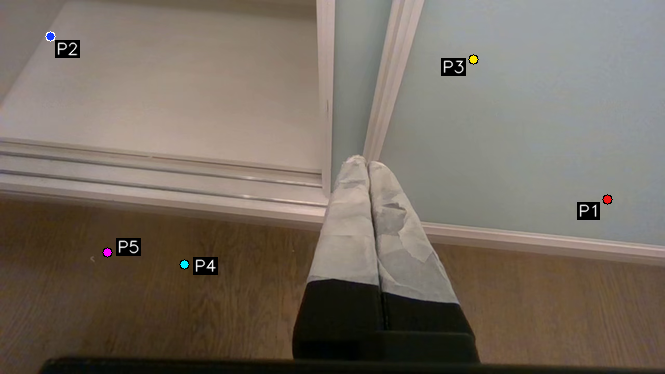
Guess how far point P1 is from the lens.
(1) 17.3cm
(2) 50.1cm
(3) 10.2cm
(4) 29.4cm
(2) 50.1cm
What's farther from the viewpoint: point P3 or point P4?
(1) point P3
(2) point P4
(2) point P4
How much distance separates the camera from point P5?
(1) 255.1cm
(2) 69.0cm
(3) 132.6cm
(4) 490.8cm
(2) 69.0cm
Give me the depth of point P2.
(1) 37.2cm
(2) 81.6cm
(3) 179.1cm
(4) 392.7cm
(2) 81.6cm
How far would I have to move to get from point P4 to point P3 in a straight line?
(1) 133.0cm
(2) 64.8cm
(2) 64.8cm
